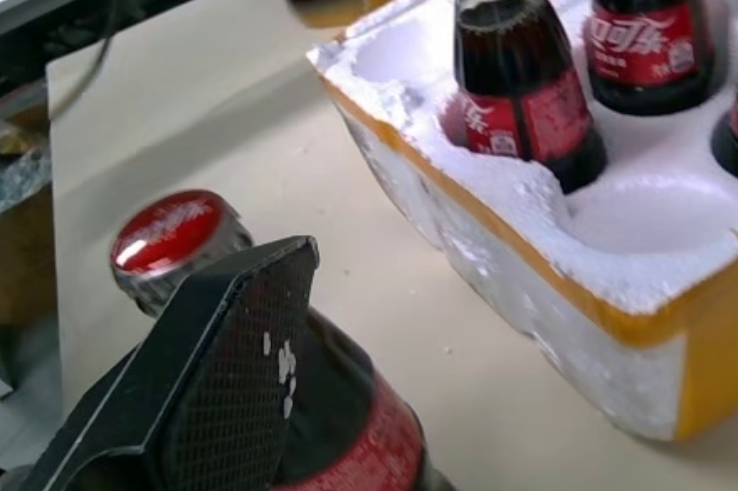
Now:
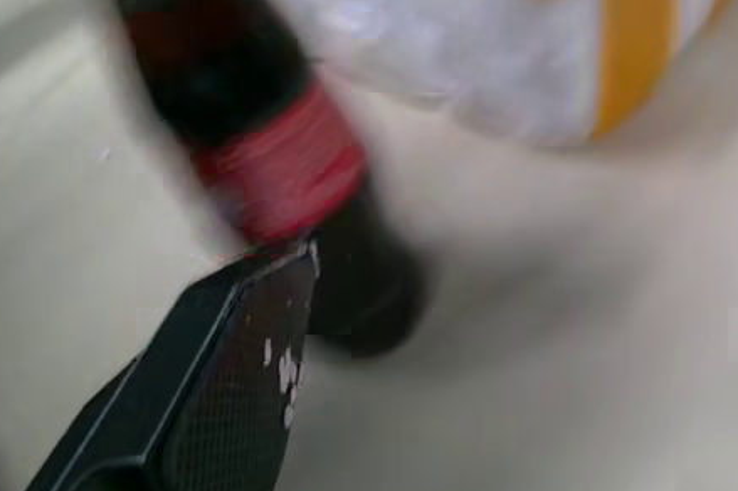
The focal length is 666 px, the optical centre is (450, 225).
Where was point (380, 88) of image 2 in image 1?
[488, 307]
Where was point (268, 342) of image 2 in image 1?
on the gripper
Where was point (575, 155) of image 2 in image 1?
[653, 450]
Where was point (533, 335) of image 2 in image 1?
out of view
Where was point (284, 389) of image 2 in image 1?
on the gripper
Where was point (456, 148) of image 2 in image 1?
[539, 399]
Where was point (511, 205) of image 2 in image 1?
[573, 489]
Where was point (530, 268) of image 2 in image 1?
out of view
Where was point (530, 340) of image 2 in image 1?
out of view
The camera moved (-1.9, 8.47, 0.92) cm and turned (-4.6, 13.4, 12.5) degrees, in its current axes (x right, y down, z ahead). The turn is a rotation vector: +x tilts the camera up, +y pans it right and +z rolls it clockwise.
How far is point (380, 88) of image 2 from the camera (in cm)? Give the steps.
Same point in image 1: (488, 307)
Lens distortion: small
Without the rotation = (488, 307) rotated by (4.6, -13.4, -12.5) degrees = (344, 261)
Parallax in y = 261 − 88 = 173 px
Pixels from centre = 261 − 225 = 36 px
Depth = (focal length × move down − pixels from centre × move ahead) / parallax = (666 × 8.47 − 36 × 0.92) / 173 = (5641.02 − 33.12) / 173 = 5607.9 / 173 = 32.4 cm
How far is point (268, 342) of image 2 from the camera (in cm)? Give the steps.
Same point in image 1: it moves with the camera, so can't triangulate
Depth ≈ 8.0 cm
